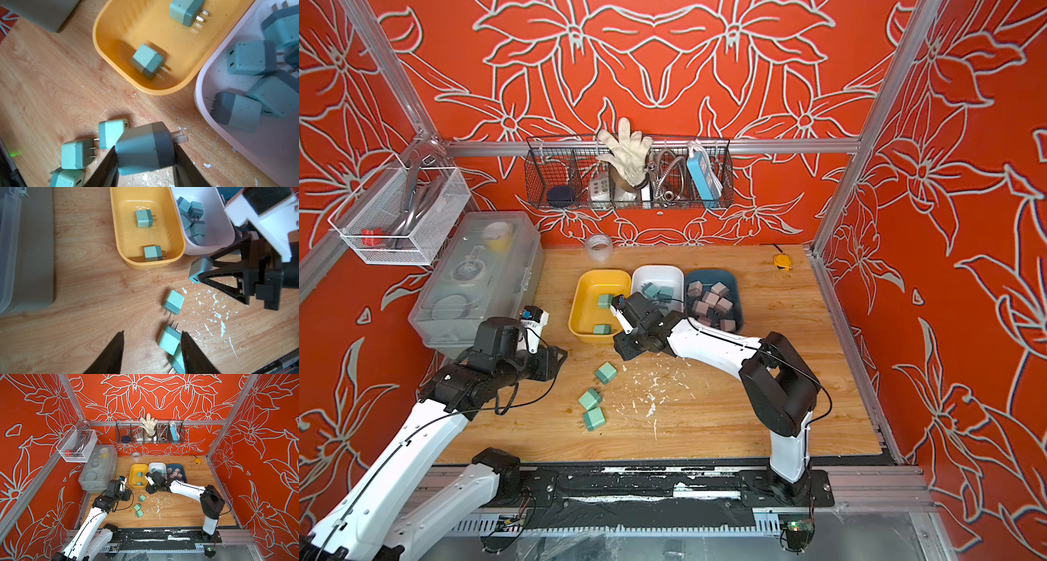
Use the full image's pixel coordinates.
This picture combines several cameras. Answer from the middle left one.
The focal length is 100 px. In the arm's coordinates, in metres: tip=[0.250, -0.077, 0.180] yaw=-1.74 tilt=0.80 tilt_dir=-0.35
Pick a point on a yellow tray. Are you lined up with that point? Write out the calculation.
Yellow tray: at (161, 235)
Going straight down, the gripper lands at: (138, 322)
Offset right in the image ≈ 0.062 m
Offset up in the image ≈ 0.235 m
Image right, in the arm's axes = (cos(yaw), sin(yaw)) = (cos(-1.74), sin(-1.74)) = (-0.168, -0.986)
Image up, in the arm's axes = (-sin(yaw), cos(yaw)) = (0.986, -0.168)
Move = offset right * image right + offset up * image up = 0.062 * (-0.168, -0.986) + 0.235 * (0.986, -0.168) = (0.221, -0.101) m
New position = tip + move = (0.250, -0.077) + (0.221, -0.101) = (0.471, -0.178) m
Distance to move = sqrt(0.221^2 + (-0.101)^2) = 0.243 m
Lined up (within 0.02 m)? 0.243 >= 0.02, so no
